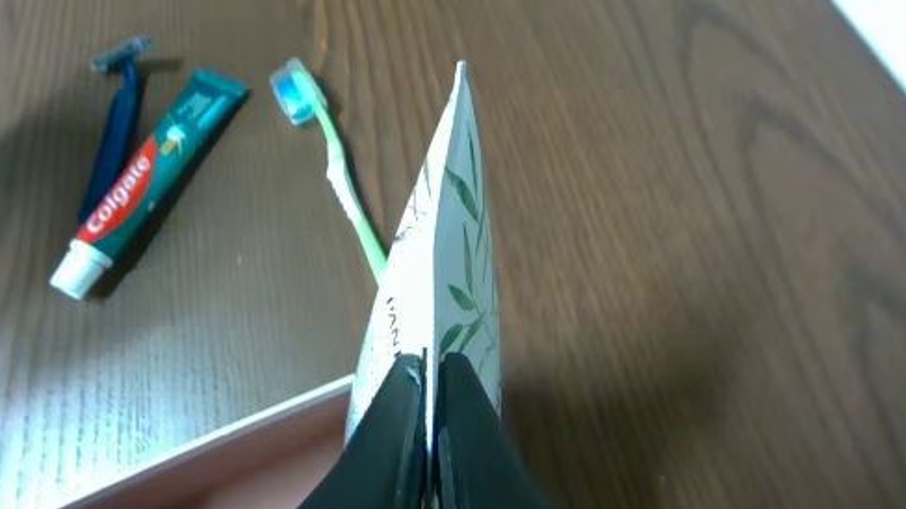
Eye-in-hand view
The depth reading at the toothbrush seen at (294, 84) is 35 centimeters.
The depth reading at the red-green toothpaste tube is 35 centimeters.
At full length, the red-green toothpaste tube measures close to 14 centimeters.
